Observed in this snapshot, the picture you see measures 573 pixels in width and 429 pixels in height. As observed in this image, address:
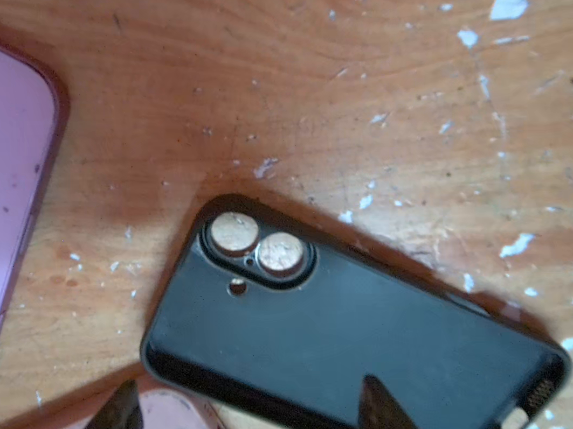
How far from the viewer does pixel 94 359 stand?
0.451 ft

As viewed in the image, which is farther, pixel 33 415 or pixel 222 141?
pixel 33 415

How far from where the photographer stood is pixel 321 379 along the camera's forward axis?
14.9cm

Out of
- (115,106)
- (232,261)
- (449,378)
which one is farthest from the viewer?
(449,378)

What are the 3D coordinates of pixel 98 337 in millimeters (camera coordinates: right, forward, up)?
(-72, 134, -44)

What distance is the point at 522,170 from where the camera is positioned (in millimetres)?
129

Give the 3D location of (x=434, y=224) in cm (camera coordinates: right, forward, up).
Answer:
(5.0, 13.3, -0.3)

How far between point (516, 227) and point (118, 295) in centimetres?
14.2

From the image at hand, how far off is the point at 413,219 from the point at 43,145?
121 millimetres

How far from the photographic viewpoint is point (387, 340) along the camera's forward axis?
14.4 cm

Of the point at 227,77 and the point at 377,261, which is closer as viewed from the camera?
the point at 227,77

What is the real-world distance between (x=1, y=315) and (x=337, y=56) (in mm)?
142

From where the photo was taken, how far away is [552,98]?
121 millimetres

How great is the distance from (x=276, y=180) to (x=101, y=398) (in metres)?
0.11

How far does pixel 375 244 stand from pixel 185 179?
0.228ft

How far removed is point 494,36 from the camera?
11.2 centimetres

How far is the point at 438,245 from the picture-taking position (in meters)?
0.14

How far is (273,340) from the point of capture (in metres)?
0.14

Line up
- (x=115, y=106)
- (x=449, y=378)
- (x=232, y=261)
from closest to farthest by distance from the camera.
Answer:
(x=115, y=106), (x=232, y=261), (x=449, y=378)

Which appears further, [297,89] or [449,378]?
[449,378]

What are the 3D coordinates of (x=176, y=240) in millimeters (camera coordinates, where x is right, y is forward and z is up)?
(-39, 124, -8)

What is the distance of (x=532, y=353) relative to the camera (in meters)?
0.15

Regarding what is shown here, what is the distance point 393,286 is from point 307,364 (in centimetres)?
4.4
